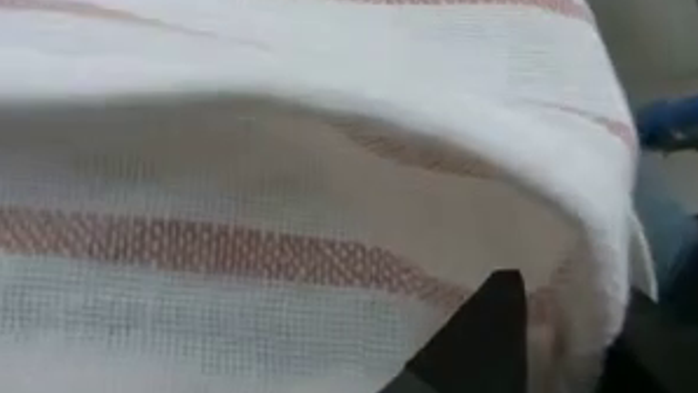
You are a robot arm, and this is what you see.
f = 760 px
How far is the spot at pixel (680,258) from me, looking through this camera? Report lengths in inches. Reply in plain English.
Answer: The spot at pixel (680,258) is at a depth of 25 in.
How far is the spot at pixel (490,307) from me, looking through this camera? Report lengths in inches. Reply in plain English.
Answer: The spot at pixel (490,307) is at a depth of 4 in.
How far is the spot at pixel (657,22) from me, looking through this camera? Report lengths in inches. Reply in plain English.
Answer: The spot at pixel (657,22) is at a depth of 92 in.
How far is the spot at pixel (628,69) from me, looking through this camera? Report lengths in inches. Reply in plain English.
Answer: The spot at pixel (628,69) is at a depth of 85 in.
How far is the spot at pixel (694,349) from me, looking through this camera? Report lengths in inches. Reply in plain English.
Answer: The spot at pixel (694,349) is at a depth of 3 in.
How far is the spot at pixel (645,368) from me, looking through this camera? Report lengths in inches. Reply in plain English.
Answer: The spot at pixel (645,368) is at a depth of 3 in.
